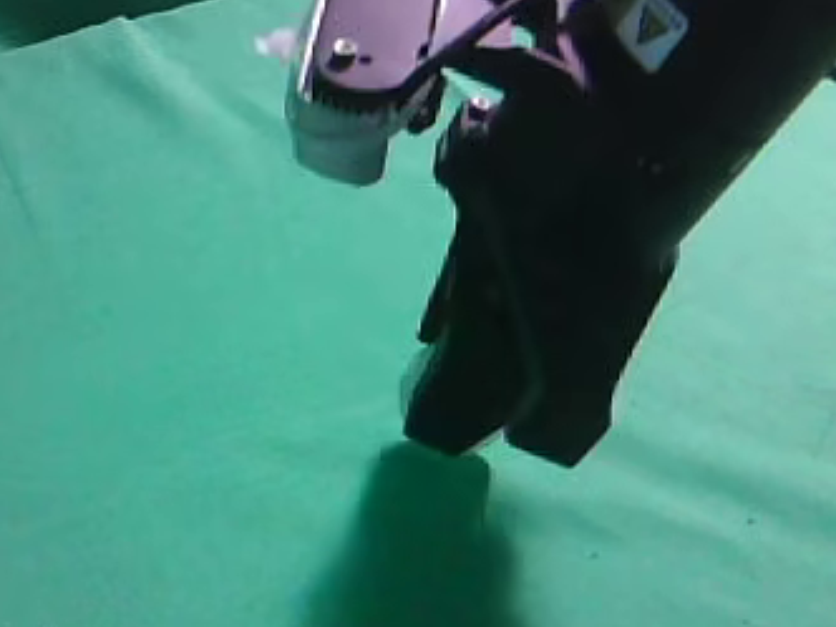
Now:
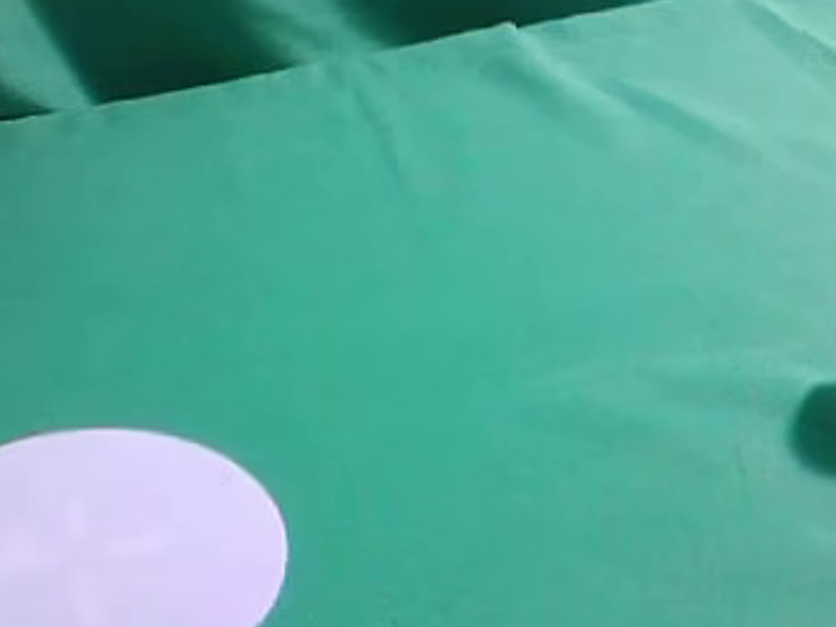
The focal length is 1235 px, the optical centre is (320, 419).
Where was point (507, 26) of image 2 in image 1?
[120, 21]
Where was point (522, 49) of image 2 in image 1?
[138, 48]
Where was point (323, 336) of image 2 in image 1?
out of view
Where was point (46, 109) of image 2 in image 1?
out of view
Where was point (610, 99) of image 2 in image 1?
[225, 113]
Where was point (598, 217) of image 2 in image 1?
[221, 261]
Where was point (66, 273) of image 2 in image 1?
out of view
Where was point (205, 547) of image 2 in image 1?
out of view
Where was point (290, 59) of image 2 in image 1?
out of view
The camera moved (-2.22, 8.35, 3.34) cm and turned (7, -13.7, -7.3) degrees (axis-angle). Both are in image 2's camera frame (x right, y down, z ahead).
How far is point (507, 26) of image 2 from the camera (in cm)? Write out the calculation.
In image 1: (120, 21)
Lens distortion: small
With the camera's turn undone = (120, 21) rotated by (-7, 13.7, 7.3) degrees = (459, 181)
Shift in y = 181 - 26 = 155 px
Pixels from centre = 181 - 419 = -238 px
Depth = (focal length * move down - pixels from centre * move ahead) / shift = (1235 * 8.35 - (-238) * 3.34) / 155 = (10312.25 - (-794.92)) / 155 = 11107.17 / 155 = 71.7 cm
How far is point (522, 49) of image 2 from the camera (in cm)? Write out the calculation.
In image 1: (138, 48)
Lens distortion: small
With the camera's turn undone = (138, 48) rotated by (-7, 13.7, 7.3) degrees = (473, 208)
Shift in y = 208 - 49 = 159 px
Pixels from centre = 208 - 419 = -211 px
Depth = (focal length * move down - pixels from centre * move ahead) / shift = (1235 * 8.35 - (-211) * 3.34) / 159 = (10312.25 - (-704.74)) / 159 = 11016.99 / 159 = 69.3 cm
